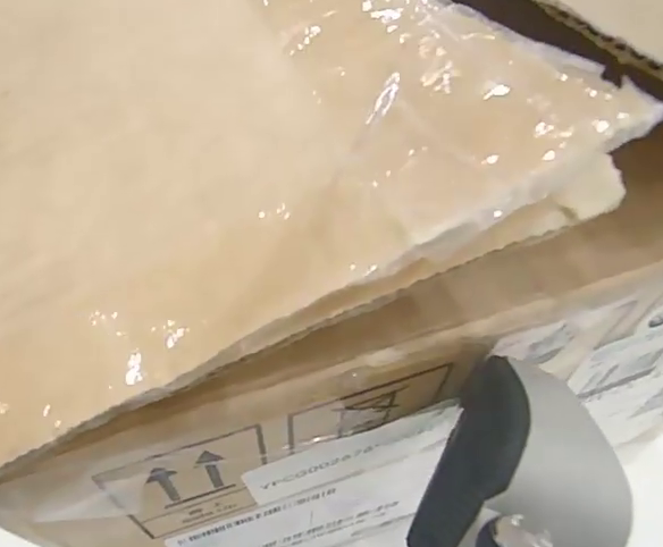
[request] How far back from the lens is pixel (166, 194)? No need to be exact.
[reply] The camera depth at pixel (166, 194) is 107 millimetres.
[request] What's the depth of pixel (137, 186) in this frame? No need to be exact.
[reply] From the viewpoint of this photo, pixel (137, 186) is 109 millimetres away.
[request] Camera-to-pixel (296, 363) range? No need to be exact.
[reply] In camera coordinates, pixel (296, 363) has a depth of 106 millimetres.
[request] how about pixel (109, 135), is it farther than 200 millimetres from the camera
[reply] no
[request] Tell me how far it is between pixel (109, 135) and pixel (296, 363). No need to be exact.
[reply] The distance separating pixel (109, 135) and pixel (296, 363) is roughly 64 millimetres.
